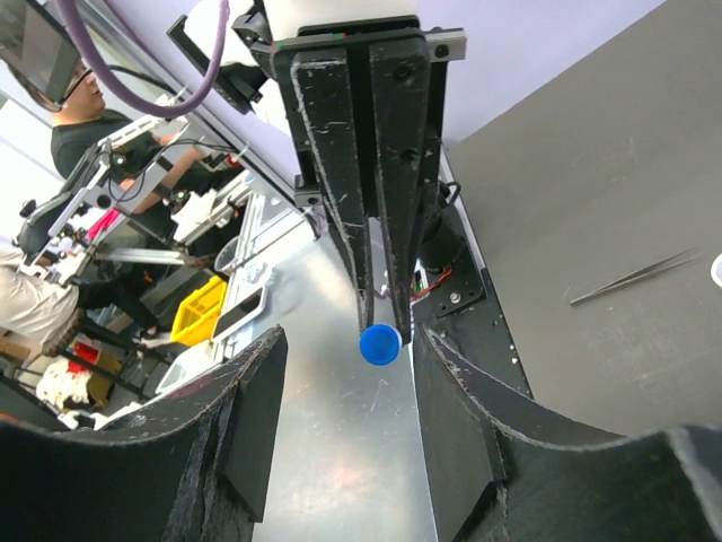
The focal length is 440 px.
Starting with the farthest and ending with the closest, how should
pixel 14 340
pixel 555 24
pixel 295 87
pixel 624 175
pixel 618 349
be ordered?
pixel 14 340, pixel 555 24, pixel 624 175, pixel 618 349, pixel 295 87

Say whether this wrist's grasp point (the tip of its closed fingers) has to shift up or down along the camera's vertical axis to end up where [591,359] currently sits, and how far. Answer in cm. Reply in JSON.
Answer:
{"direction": "down", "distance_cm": 6.1}

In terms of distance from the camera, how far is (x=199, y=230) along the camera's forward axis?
1.438m

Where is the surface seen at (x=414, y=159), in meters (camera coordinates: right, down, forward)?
(0.022, -0.047, 0.181)

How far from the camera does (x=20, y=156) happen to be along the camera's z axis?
2.766 meters

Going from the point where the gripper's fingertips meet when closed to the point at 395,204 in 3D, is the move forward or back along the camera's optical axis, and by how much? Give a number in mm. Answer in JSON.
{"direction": "forward", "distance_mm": 36}

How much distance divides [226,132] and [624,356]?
0.705 metres

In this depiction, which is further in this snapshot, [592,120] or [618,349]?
[592,120]

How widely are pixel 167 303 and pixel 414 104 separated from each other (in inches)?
135.83

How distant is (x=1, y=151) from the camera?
2712 mm

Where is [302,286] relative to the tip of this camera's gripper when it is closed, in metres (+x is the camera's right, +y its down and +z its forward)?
(-0.107, 0.002, 0.698)

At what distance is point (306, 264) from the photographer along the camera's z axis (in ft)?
2.897

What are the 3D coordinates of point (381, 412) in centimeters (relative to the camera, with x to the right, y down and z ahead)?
(2.6, 17.0, 54.6)

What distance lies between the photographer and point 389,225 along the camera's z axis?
0.187m

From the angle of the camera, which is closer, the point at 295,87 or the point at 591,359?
the point at 295,87

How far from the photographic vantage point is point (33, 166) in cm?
280.7

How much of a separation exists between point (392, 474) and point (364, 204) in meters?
0.391

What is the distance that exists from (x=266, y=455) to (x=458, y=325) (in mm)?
455

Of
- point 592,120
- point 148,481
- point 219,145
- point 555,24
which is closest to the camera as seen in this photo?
point 148,481

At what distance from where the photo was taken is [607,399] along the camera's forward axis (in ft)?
1.281

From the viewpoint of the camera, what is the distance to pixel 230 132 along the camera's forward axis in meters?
0.797

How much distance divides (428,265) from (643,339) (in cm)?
27.7

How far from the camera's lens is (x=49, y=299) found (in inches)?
100.99

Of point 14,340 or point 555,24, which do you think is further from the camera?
point 14,340

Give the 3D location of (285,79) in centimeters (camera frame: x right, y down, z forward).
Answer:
(-3.0, -7.8, 17.5)

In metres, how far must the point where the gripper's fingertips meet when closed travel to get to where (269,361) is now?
0.040

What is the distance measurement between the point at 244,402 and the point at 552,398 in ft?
1.322
